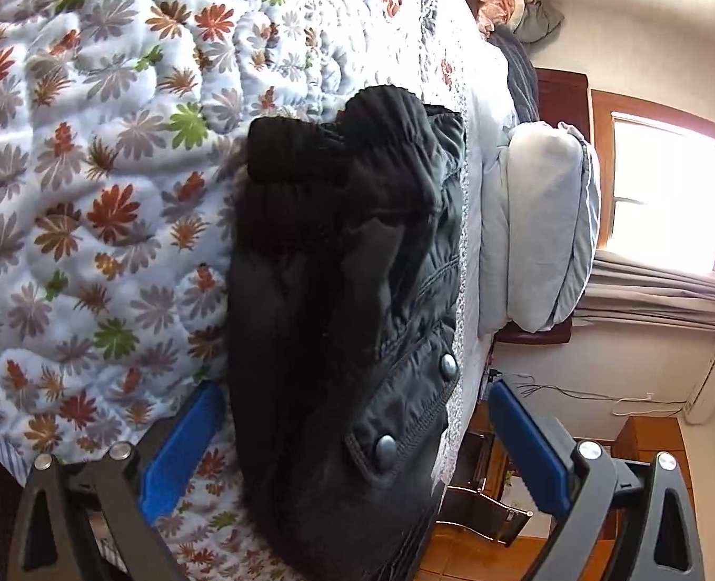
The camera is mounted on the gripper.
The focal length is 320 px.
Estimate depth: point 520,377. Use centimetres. 231.8 cm
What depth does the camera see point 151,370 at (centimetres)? 7.9 cm
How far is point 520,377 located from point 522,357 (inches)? 8.3 in
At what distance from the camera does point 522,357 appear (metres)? 2.240 m
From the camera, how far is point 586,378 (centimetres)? 207.1 cm
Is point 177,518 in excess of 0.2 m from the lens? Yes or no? No
